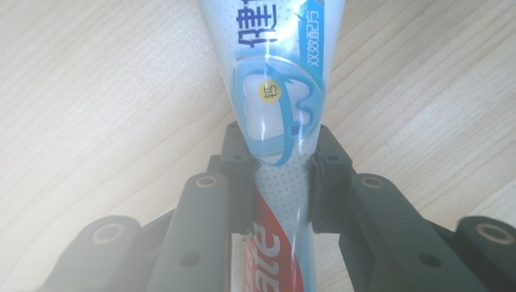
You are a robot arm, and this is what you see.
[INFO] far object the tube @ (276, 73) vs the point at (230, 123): The point at (230, 123)
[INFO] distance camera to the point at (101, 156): 12 cm
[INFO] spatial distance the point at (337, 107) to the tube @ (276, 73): 6 cm
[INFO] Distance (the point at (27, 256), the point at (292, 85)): 15 cm
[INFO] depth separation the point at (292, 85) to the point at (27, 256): 5 cm
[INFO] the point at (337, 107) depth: 13 cm
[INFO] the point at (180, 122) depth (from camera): 12 cm
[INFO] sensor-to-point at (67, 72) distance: 11 cm
